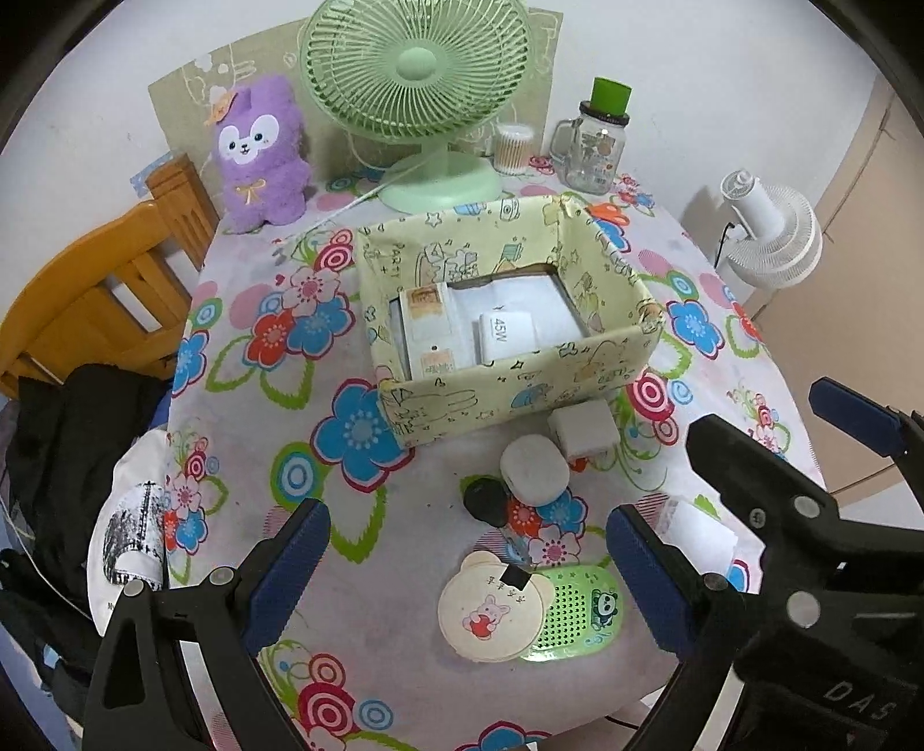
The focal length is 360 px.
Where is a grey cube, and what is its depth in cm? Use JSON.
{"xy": [584, 428], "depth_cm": 26.0}
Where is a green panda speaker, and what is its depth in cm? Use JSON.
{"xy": [578, 613], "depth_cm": 21.4}
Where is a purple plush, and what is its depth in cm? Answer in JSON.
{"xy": [260, 151], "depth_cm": 30.4}
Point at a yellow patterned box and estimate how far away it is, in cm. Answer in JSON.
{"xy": [520, 399], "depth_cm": 24.1}
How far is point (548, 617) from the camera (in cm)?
21.3
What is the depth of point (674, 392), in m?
0.303
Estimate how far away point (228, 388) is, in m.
0.292
